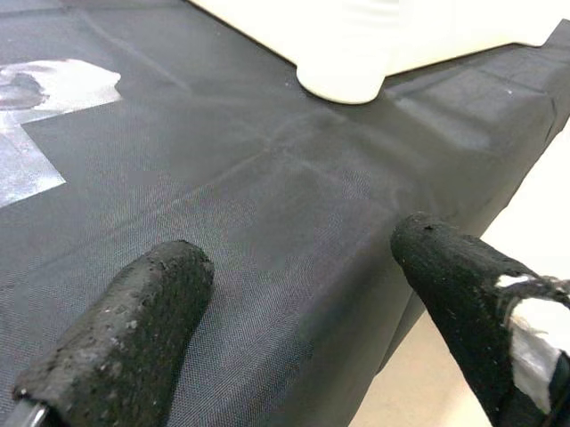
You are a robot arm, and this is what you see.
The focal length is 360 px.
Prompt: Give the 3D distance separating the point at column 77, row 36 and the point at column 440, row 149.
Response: 23.1 cm

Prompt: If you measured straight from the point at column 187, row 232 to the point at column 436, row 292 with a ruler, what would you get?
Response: 8.3 cm

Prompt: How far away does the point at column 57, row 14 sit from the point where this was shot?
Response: 24.2 cm

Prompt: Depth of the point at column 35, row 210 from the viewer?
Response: 12.0 cm

